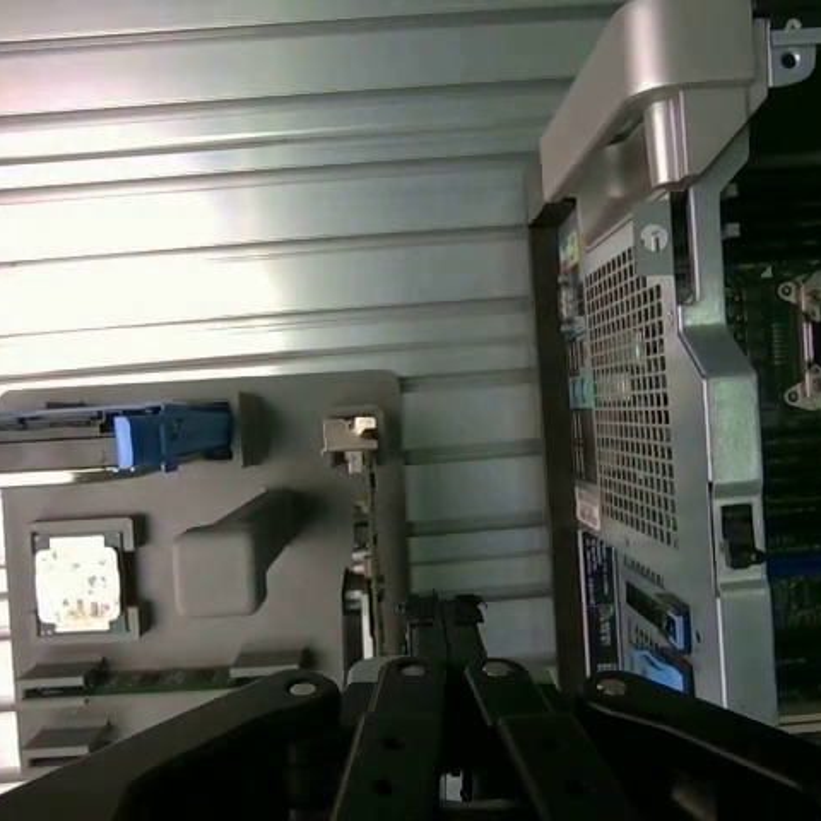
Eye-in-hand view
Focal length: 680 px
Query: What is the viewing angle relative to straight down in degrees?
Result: 1
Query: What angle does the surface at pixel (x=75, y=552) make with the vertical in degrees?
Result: 85
